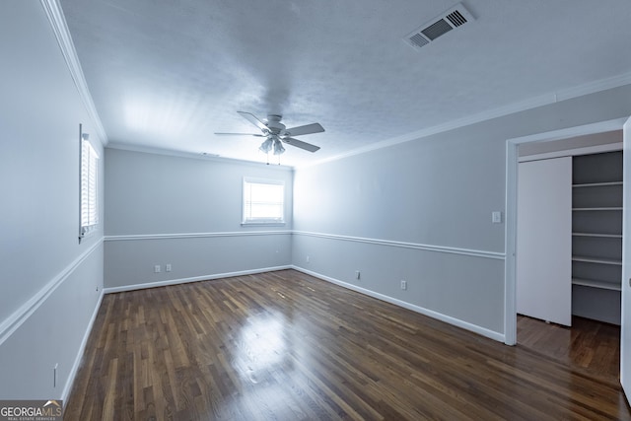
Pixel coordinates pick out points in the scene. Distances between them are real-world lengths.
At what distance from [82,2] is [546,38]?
277 centimetres

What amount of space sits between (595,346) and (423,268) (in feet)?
5.84

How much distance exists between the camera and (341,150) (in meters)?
4.72

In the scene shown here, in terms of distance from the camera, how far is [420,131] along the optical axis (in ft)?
11.9

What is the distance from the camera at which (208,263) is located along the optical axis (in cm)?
532

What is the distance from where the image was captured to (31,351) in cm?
131

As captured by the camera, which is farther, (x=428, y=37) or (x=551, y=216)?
(x=551, y=216)

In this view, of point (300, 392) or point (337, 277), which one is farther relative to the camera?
point (337, 277)

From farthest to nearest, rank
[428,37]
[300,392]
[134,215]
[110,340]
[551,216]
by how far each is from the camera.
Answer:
1. [134,215]
2. [551,216]
3. [110,340]
4. [300,392]
5. [428,37]

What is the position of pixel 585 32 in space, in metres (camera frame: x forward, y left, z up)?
(1.66, -1.67, 1.10)

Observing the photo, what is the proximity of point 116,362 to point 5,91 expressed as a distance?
2.35 metres

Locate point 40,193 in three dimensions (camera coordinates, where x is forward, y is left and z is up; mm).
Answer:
(1445, 1478, 90)

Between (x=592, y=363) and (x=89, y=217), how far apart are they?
5155mm

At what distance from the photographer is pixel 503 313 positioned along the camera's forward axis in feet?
9.37

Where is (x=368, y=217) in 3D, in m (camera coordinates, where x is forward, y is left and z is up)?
(4.50, -0.88, -0.12)

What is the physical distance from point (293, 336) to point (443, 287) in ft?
6.46

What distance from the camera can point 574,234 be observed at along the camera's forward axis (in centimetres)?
338

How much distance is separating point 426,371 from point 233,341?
1.89 m

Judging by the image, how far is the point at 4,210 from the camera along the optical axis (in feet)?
3.41

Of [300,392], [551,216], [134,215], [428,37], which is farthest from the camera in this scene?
[134,215]

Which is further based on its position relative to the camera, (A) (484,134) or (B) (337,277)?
(B) (337,277)

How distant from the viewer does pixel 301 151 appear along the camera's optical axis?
4.72 m

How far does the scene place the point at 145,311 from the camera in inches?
144
